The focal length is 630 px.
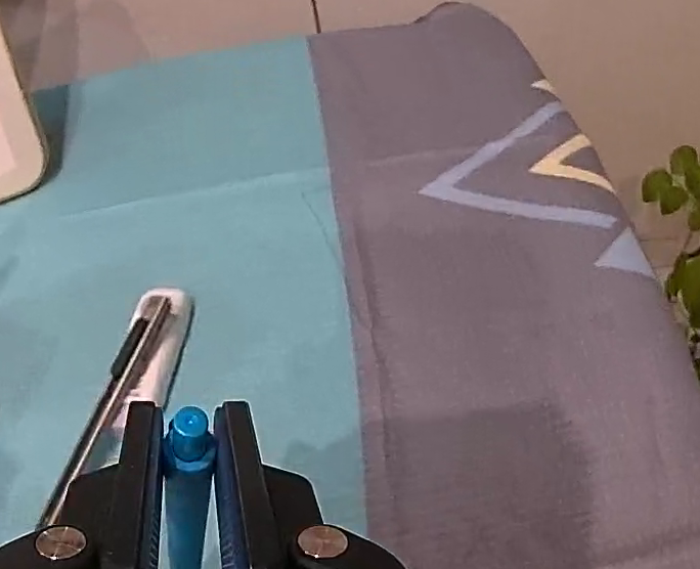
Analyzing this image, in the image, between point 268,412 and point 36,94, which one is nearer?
point 268,412

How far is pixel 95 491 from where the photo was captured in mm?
88

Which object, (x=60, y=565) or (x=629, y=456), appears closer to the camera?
(x=60, y=565)

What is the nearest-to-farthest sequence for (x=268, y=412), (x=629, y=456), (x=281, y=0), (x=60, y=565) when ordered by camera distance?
(x=60, y=565), (x=629, y=456), (x=268, y=412), (x=281, y=0)

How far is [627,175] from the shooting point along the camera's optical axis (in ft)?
2.61

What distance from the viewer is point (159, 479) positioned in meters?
0.10

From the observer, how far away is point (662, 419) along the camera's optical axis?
0.775 feet

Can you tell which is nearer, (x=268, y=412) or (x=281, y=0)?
(x=268, y=412)

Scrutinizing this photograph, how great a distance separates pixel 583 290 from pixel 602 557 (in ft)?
0.41

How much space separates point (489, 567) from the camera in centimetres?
20.6

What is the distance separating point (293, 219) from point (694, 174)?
425 mm

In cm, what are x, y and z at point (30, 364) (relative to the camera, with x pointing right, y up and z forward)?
(-15.7, -4.2, 28.3)

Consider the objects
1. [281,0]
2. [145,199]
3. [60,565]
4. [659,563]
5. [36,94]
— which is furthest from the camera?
[281,0]

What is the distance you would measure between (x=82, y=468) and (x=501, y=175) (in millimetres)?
258

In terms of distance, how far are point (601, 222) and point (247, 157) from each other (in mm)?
210

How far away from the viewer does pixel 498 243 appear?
1.014ft

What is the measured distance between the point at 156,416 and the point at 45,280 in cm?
25.1

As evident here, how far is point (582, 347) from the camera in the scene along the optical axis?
0.26 meters

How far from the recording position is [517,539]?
0.694 feet

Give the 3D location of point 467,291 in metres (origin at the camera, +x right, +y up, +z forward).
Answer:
(0.055, -0.003, 0.292)

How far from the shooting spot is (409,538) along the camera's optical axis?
0.22 m

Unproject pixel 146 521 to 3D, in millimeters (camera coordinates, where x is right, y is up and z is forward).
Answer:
(-28, -35, 83)

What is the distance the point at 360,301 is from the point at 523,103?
18.4 cm
